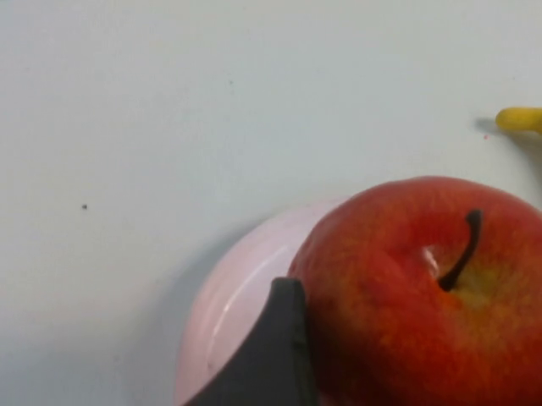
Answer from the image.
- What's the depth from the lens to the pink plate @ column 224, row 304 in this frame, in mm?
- 261 millimetres.
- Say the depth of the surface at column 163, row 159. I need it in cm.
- 33.0 centimetres.
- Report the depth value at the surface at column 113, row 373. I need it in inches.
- 9.8 inches.
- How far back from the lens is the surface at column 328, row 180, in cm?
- 31.6 centimetres.
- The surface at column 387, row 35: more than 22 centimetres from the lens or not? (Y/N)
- Y.
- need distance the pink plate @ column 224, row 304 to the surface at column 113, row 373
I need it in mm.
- 62 millimetres.
